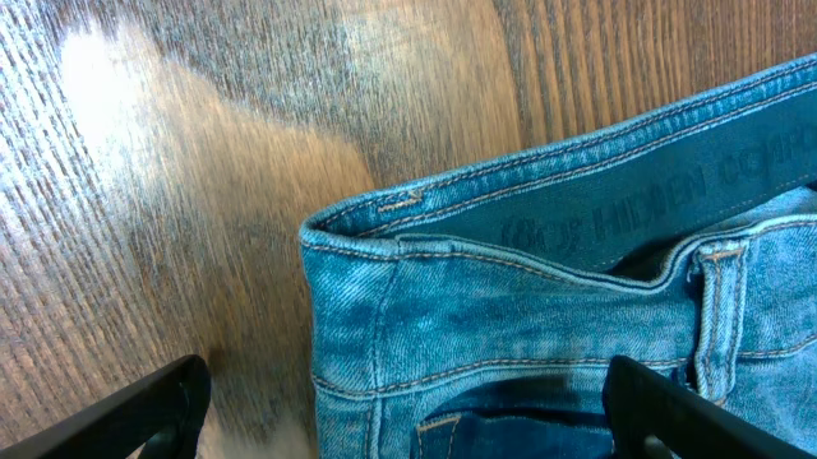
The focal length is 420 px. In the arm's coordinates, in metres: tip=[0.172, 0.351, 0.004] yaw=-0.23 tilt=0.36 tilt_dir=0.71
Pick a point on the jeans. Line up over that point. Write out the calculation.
Jeans: pixel (614, 242)
Spot straight below the gripper: (400, 364)
Offset right in the picture ≈ 0.067 m
Offset up in the picture ≈ 0.026 m
Picture right, in the arm's axes = (cos(yaw), sin(yaw)) = (cos(-0.23), sin(-0.23)) = (0.974, -0.228)
Picture up, in the arm's axes = (-sin(yaw), cos(yaw)) = (0.228, 0.974)
Move = offset right · picture right + offset up · picture up = 0.067 · (0.974, -0.228) + 0.026 · (0.228, 0.974) = (0.071, 0.010) m
Goal = tip + move = (0.172, 0.351) + (0.071, 0.010) = (0.243, 0.361) m
Distance to move = √(0.071² + 0.010²) = 0.072 m
Already lined up (within 0.02 m)? 0.072 ≥ 0.02, so no
